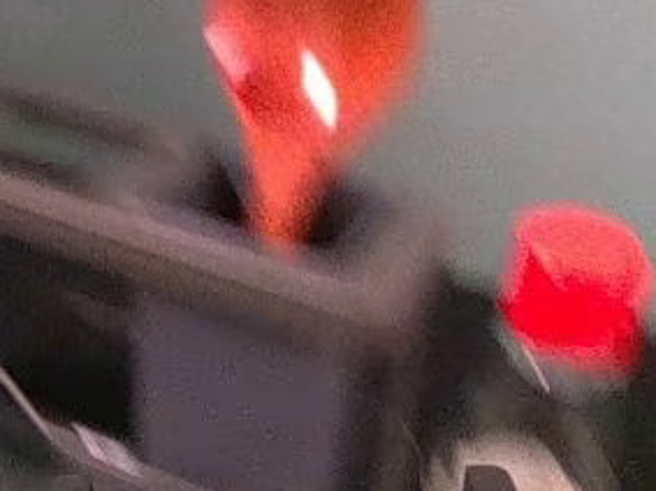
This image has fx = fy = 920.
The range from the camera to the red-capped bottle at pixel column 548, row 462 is 24 centimetres.
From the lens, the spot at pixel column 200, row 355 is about 25 centimetres away.
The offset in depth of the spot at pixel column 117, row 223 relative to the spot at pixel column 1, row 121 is -5 centimetres.
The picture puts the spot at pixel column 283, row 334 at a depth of 23 centimetres.
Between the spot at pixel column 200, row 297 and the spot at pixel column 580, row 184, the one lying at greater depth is the spot at pixel column 580, row 184.
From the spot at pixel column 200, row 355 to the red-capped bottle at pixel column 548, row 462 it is 9 centimetres.
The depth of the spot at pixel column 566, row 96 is 76 centimetres.
